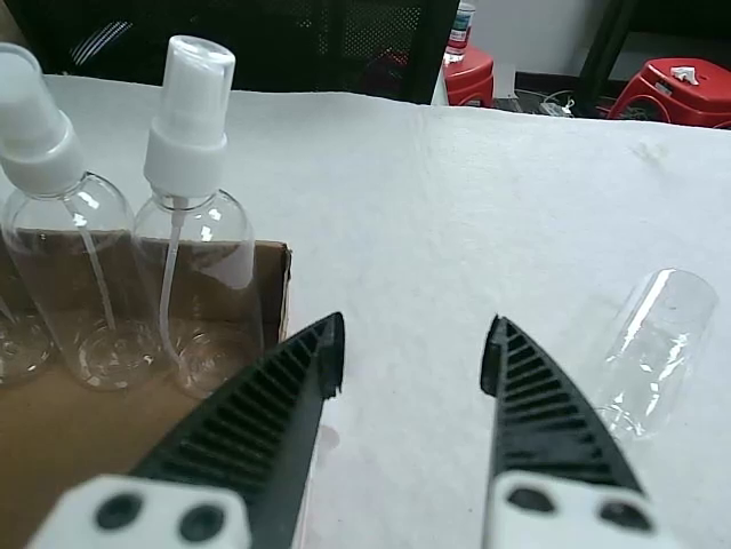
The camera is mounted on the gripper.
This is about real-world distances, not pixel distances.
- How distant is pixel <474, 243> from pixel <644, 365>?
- around 11.7 cm
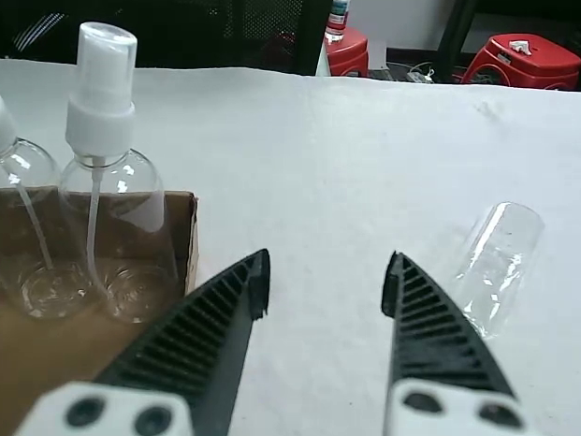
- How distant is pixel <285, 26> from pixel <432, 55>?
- around 114.1 cm
